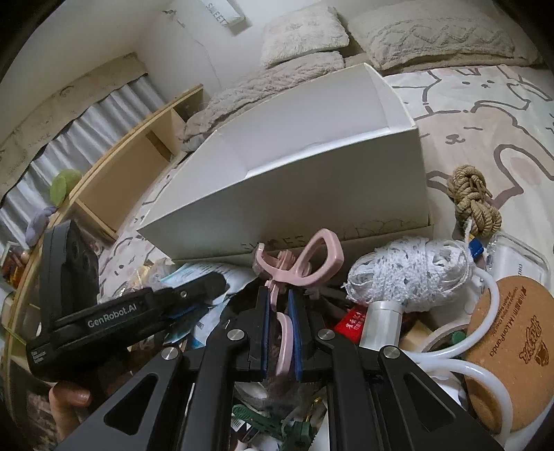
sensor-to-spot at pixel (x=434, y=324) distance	10.5 centimeters
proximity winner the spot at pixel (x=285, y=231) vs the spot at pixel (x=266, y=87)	The spot at pixel (x=285, y=231)
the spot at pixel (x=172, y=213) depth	17.5 centimeters
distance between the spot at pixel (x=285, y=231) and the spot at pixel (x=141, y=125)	100.6 centimeters
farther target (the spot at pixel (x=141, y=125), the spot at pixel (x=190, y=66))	The spot at pixel (x=190, y=66)
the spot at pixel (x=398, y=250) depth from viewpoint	10.6 centimeters
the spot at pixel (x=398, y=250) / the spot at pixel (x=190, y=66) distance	148.9 centimeters
